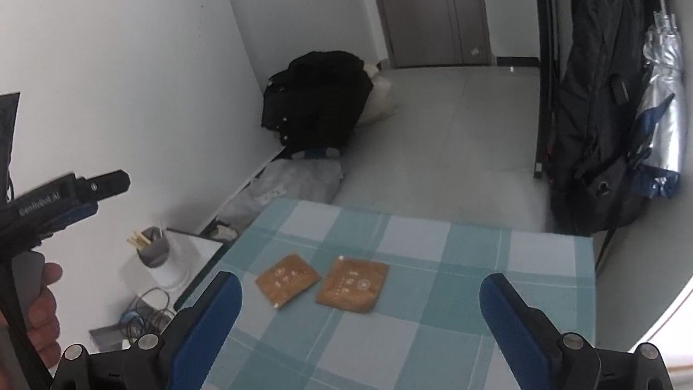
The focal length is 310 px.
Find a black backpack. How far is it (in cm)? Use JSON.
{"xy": [314, 102], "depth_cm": 110.0}
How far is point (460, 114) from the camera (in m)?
1.507
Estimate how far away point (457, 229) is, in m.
0.336
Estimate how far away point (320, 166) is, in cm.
117.0
